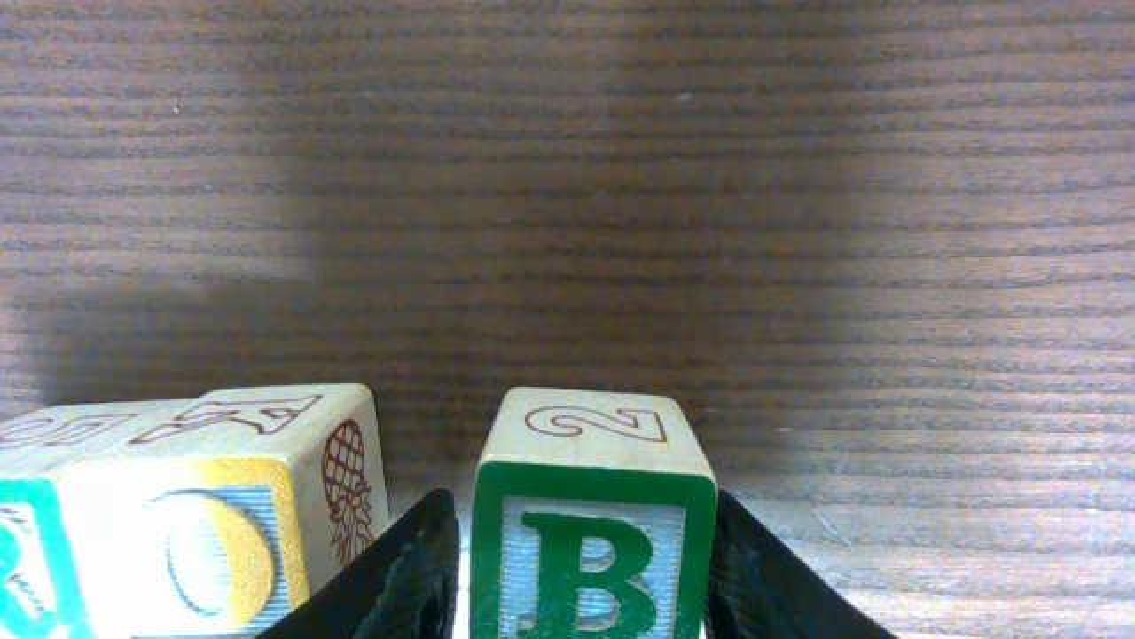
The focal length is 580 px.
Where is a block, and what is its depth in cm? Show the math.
Pixel: (596, 487)
Edge pixels: (474, 513), (713, 513)
Span in pixels = 713 − 474 = 239 px
Real span ≈ 3.2 cm
Distance from the camera = focal length × real span / span in pixels = 580 × 3.2 / 239 = 7.8 cm
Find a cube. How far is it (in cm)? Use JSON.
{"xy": [195, 506], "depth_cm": 7.2}
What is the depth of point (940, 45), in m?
0.089
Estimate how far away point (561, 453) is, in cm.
7.8
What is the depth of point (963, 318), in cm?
9.7
